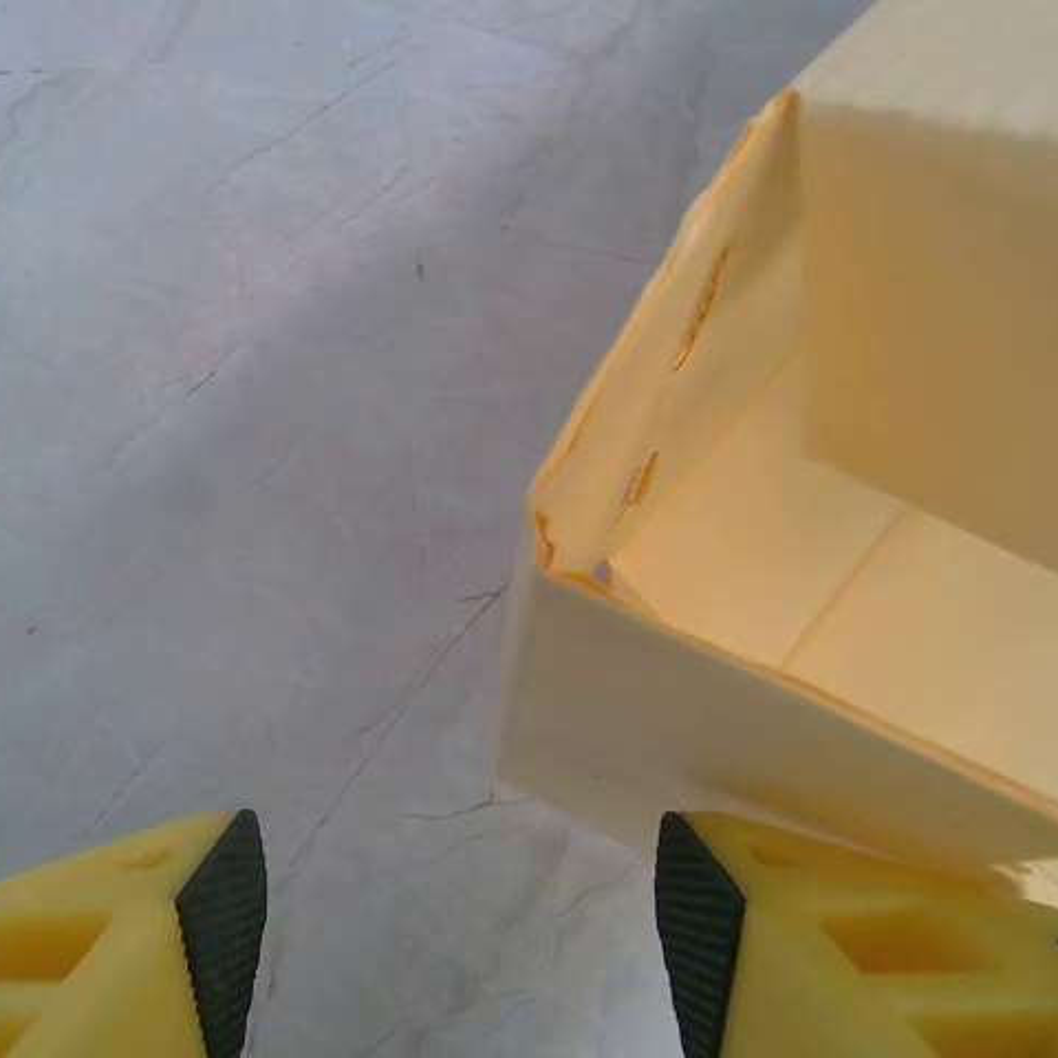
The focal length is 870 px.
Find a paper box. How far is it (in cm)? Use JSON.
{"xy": [845, 578], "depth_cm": 17.1}
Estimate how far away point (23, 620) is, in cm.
16.9
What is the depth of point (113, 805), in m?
0.156
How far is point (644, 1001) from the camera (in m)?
0.145
